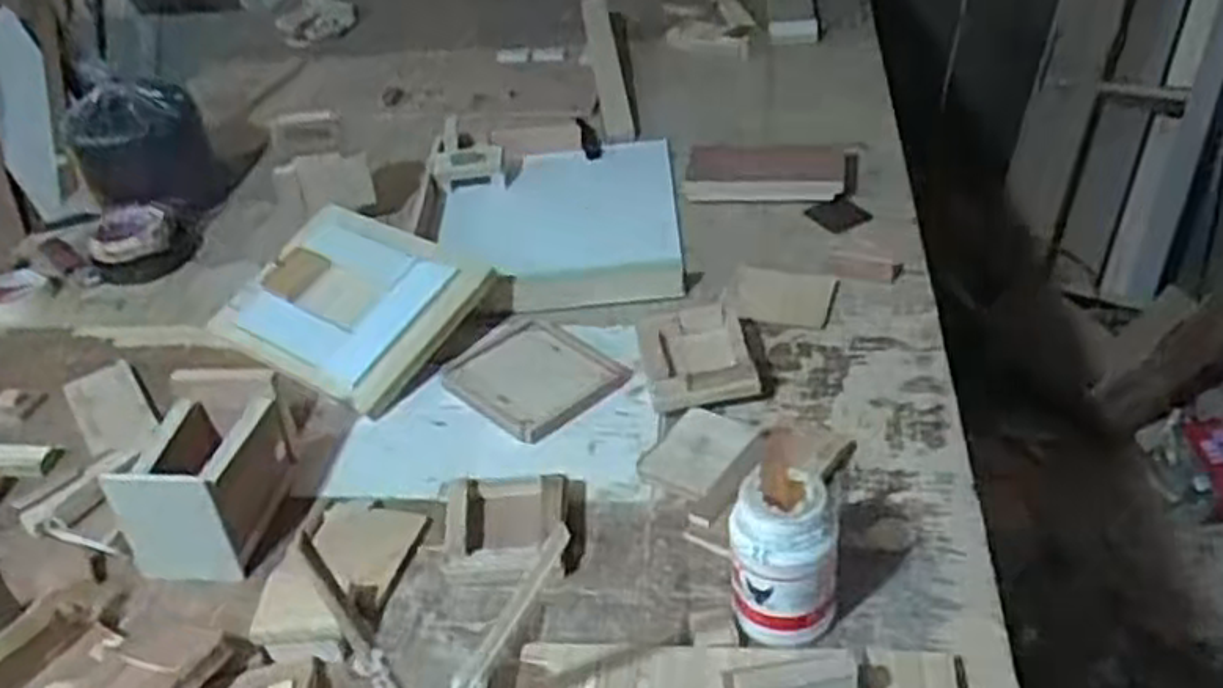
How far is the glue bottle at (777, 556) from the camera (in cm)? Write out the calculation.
Edges: (790, 468), (789, 646)
Real span ≈ 13.5 cm
Apparent span = √((790 − 789)² + (646 − 468)²) = 178 px
Focal length ≈ 1050 px
Distance from the camera = focal length × real span / apparent span = 1050 × 13.5 / 178 = 79.6 cm
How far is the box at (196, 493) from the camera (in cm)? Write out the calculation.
Edges: (195, 397), (195, 580)
Real span ≈ 16.5 cm
Apparent span = 580 − 397 = 183 px
Distance from the camera = focal length × real span / apparent span = 1050 × 16.5 / 183 = 94.7 cm
